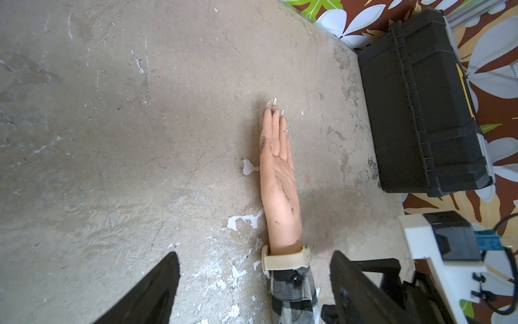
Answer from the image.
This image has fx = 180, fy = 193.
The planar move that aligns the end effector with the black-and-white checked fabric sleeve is 44 millimetres right and 145 millimetres down.
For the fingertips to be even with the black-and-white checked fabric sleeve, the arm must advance 49 millimetres.
